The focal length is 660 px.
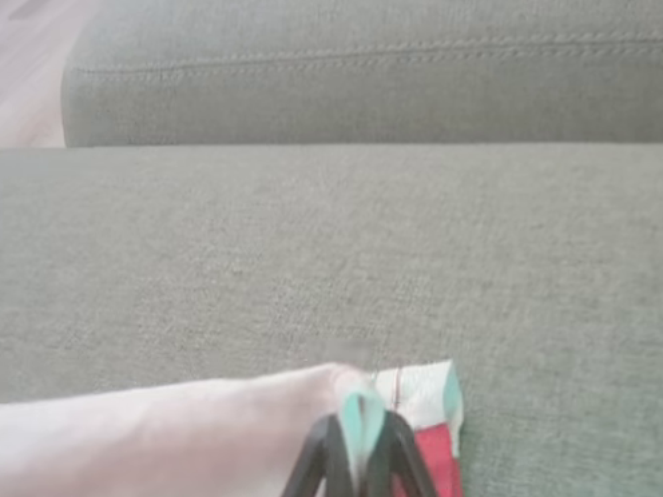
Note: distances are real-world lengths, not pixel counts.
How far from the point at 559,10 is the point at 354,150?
18.0cm

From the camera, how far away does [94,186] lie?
0.288 meters

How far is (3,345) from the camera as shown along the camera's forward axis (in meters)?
0.209

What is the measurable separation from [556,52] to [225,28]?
209mm

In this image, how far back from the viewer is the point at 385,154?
0.259m

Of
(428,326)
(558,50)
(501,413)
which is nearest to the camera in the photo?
(501,413)

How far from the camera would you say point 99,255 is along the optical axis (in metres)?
0.239

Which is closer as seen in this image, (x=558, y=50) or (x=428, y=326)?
(x=428, y=326)

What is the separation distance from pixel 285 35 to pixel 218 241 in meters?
0.243

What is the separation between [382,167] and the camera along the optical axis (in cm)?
25.0

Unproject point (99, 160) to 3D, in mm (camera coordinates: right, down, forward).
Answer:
(-103, -38, 310)

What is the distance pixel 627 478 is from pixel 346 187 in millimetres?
145

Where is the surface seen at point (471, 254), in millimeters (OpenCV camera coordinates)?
(41, 2, 195)

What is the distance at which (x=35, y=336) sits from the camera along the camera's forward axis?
0.208 m

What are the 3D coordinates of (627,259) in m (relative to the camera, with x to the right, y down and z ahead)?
(0.080, 0.003, 0.179)

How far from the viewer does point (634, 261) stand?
17.8cm

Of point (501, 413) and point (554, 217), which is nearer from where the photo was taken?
point (501, 413)

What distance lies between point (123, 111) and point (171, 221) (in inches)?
10.44

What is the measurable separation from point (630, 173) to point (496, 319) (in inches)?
3.25

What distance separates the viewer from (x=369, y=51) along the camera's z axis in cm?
41.0

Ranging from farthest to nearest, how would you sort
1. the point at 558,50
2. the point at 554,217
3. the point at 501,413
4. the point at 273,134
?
the point at 273,134
the point at 558,50
the point at 554,217
the point at 501,413

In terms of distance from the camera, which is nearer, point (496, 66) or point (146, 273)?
point (146, 273)

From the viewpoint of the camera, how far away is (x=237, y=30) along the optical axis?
17.85 inches
